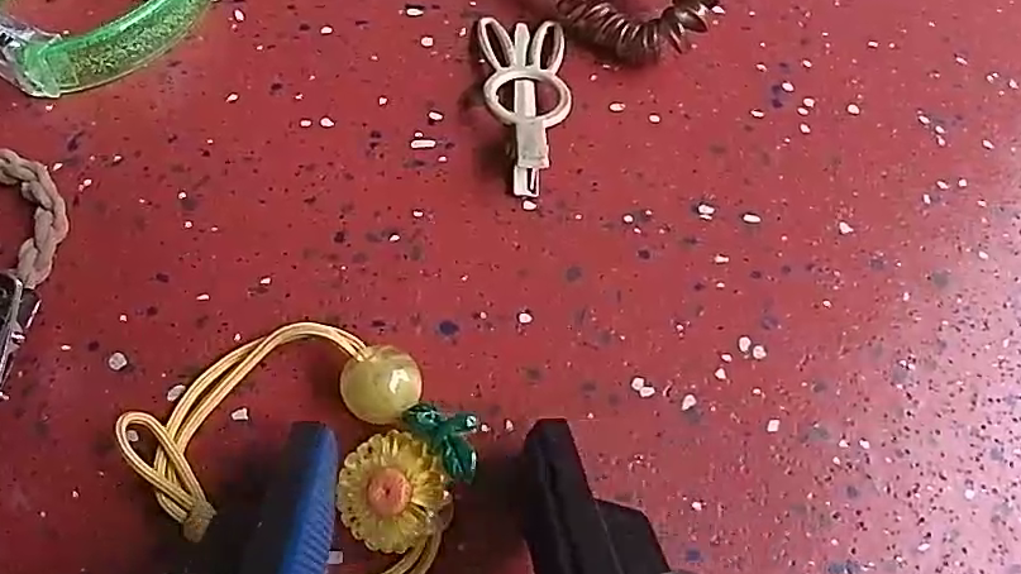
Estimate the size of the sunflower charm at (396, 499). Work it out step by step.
Actual size ≈ 1.8 cm
Edge pixels: (359, 445), (424, 539)
Size in the image = √((424 − 359)² + (539 − 445)²) = 114 px
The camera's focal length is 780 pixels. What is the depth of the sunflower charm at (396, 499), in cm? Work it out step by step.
Depth = focal length × actual size ÷ size in the image = 780 × 1.8 ÷ 114 = 12.3 cm
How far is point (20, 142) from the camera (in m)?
0.171
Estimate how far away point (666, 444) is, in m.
0.130
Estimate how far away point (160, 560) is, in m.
0.120
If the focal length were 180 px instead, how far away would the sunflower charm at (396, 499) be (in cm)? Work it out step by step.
Depth = focal length × actual size ÷ size in the image = 180 × 1.8 ÷ 114 = 2.8 cm
